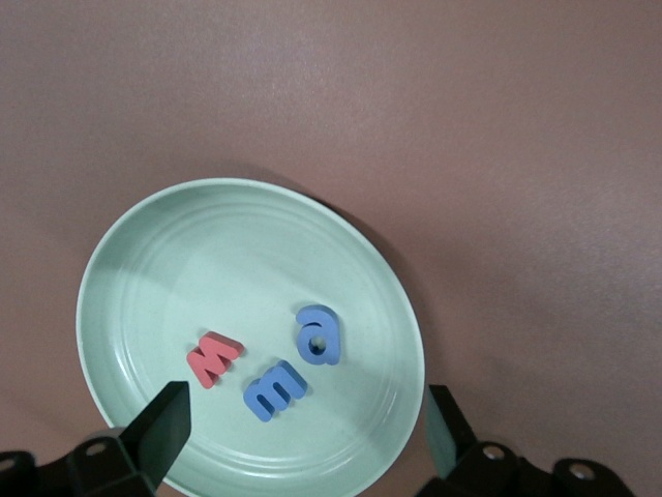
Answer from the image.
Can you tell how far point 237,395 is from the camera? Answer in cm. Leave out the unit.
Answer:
25.1
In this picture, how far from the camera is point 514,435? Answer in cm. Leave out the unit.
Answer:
23.0
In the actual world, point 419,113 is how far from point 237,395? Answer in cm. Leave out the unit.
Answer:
19.6
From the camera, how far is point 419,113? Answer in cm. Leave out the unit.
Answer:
20.1
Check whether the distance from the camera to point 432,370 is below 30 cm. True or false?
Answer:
True.
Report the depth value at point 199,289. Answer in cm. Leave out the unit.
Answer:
24.0
